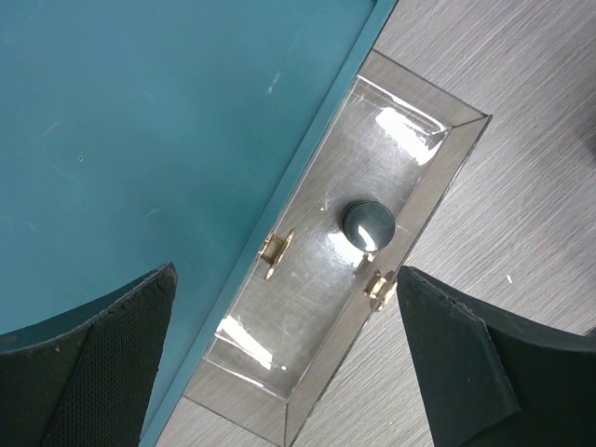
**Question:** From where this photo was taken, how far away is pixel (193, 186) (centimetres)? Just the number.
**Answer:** 20

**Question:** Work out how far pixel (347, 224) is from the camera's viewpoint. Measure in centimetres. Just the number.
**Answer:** 33

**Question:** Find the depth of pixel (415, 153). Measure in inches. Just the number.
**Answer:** 14

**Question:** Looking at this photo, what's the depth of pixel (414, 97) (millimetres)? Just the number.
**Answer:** 346

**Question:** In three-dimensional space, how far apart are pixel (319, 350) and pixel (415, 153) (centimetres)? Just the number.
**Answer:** 22

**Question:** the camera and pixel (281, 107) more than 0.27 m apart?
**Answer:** No.

